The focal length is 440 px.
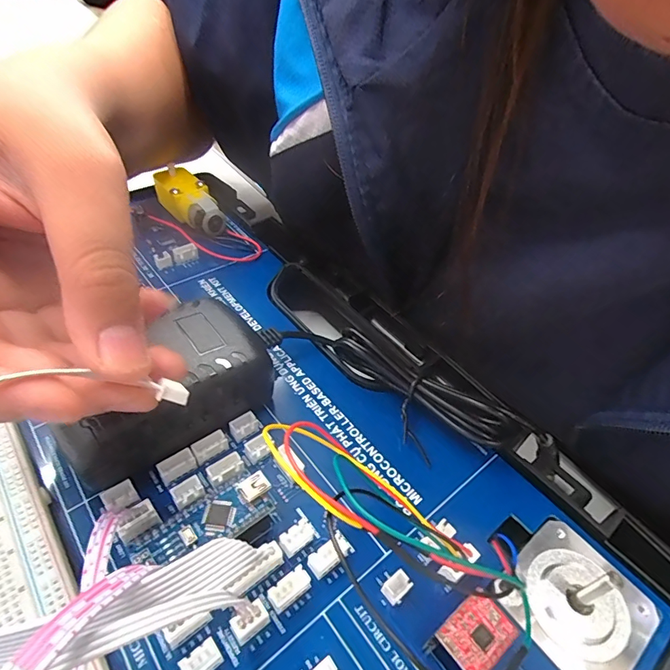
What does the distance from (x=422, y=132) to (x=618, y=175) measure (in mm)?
68

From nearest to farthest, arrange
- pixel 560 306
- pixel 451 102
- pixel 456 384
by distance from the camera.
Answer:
pixel 451 102, pixel 560 306, pixel 456 384

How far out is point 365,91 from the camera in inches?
6.34

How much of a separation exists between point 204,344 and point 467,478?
0.116 metres

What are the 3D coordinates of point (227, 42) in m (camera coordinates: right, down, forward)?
(-0.052, -0.142, 0.215)

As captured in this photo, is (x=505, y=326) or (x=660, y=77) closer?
(x=660, y=77)

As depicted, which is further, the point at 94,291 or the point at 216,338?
the point at 216,338

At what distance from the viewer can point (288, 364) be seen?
0.691 feet

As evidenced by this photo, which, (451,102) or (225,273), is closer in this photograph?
(451,102)

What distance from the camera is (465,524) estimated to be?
164 mm

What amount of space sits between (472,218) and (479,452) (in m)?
0.096

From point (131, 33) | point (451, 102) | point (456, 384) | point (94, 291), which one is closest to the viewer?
point (94, 291)

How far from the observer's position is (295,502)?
164 millimetres

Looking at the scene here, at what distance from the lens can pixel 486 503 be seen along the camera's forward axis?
171mm

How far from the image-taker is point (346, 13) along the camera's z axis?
6.19 inches

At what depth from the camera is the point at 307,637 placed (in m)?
0.136

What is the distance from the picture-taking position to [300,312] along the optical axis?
0.943 feet

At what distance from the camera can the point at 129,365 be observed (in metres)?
0.118

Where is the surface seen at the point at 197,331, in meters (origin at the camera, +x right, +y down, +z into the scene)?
(-0.054, -0.001, 0.172)

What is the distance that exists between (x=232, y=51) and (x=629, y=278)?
0.666 ft

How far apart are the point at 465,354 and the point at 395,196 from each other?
0.284ft

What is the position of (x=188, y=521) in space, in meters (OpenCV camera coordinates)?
(-0.048, 0.061, 0.144)

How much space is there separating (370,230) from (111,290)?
10.8 cm
